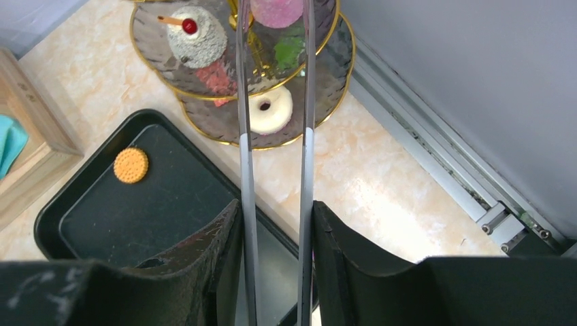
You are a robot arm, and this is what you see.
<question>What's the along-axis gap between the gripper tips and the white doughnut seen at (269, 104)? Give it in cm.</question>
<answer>21.5 cm</answer>
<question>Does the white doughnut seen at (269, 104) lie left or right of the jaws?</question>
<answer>left</answer>
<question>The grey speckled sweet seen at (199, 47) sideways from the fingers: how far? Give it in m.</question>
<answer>0.077 m to the left</answer>
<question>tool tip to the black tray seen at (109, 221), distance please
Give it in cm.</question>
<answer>35.5 cm</answer>
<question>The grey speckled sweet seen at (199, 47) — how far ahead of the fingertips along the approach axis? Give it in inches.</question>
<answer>6.8 in</answer>
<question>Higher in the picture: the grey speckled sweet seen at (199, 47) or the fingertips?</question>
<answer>the grey speckled sweet seen at (199, 47)</answer>
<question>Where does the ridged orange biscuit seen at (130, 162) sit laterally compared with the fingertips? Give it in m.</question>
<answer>0.210 m to the left</answer>
